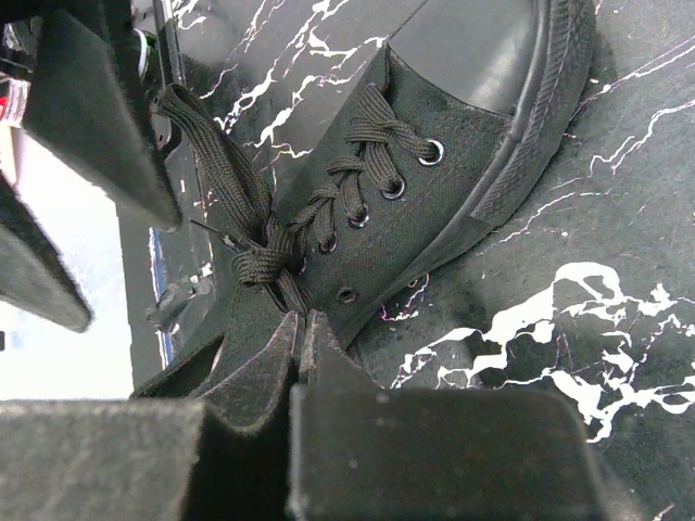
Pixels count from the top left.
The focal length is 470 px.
Prompt: Report the depth value at the spot at pixel <548, 206>.
(A) 8.4 centimetres
(B) 4.1 centimetres
(C) 36.6 centimetres
(D) 17.6 centimetres
Response: (D)

Prompt: Which one is deeper in the image, the spot at pixel <338, 55> or the spot at pixel <53, 207>?
(A) the spot at pixel <338, 55>
(B) the spot at pixel <53, 207>
Response: (B)

Prompt: which is deeper the spot at pixel <596, 48> or the spot at pixel <80, 254>
(A) the spot at pixel <80, 254>
(B) the spot at pixel <596, 48>
Response: (A)

Prompt: Work out how far the spot at pixel <215, 183> is from the spot at pixel <80, 254>.
(A) 13.1 centimetres
(B) 37.7 centimetres
(C) 22.2 centimetres
(D) 7.7 centimetres
Response: (B)

Prompt: what is distance of the spot at pixel <215, 183> to the camera
(A) 9.7 centimetres
(B) 32.1 centimetres
(C) 17.7 centimetres
(D) 5.4 centimetres
Response: (C)

Prompt: Find the real distance, not the image one, between the spot at pixel <596, 48> and the spot at pixel <548, 206>.
(A) 12.3 centimetres
(B) 5.9 centimetres
Response: (B)

